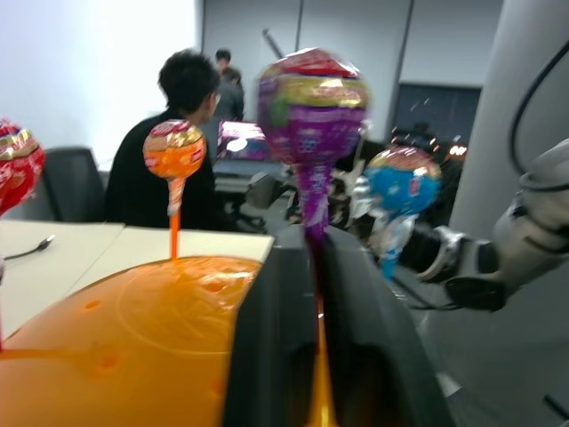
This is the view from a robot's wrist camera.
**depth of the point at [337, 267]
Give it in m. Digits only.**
0.074

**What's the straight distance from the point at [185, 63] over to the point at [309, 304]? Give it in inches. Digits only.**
40.9

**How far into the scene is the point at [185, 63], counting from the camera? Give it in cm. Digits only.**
96.5

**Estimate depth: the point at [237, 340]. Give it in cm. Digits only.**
6.1

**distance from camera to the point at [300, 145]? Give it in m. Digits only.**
0.094

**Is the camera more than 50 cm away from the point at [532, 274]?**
No

